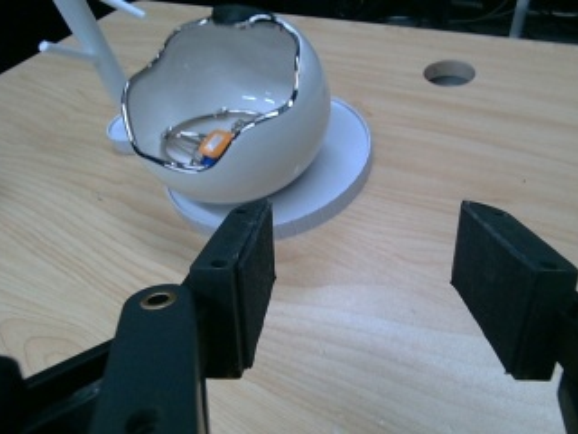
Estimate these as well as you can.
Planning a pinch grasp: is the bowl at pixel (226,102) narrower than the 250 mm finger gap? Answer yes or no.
Yes
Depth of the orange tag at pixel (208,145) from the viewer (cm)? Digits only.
28.6
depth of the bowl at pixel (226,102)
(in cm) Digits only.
31.6
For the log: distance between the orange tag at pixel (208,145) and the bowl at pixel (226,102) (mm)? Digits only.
51
